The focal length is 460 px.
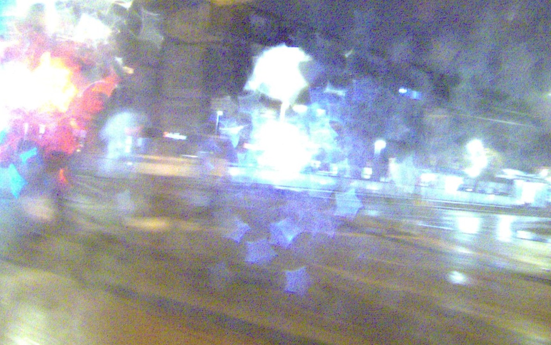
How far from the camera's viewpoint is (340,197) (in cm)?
2650

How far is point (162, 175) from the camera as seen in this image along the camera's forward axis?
5.54 metres

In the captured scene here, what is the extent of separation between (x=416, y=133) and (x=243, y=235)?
224ft

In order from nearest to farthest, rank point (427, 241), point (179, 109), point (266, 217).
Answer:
point (266, 217) < point (179, 109) < point (427, 241)

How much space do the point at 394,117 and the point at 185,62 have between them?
63.2m

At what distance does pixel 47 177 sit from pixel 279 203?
3685 mm

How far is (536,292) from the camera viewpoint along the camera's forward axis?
6168 mm

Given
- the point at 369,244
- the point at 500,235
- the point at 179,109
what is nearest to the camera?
the point at 179,109

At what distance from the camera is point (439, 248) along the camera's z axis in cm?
1026

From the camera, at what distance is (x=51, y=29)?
730 centimetres

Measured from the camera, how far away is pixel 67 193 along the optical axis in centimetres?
690

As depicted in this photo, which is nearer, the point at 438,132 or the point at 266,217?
the point at 266,217

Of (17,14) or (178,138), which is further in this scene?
(17,14)

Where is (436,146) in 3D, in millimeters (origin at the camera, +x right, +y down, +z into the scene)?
(4388, -685, 12347)

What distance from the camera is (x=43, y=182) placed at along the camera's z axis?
21.4 ft

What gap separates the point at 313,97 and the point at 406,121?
17829 millimetres

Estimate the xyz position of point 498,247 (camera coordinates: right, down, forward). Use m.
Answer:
(6.35, 2.04, 12.85)

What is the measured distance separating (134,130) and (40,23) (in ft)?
130

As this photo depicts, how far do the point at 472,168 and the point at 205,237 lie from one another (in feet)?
229

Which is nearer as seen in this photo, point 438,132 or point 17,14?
point 17,14

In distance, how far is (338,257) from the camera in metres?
6.90

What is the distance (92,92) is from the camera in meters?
41.1

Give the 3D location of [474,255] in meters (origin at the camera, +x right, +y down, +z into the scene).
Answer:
(4.43, 1.76, 10.09)
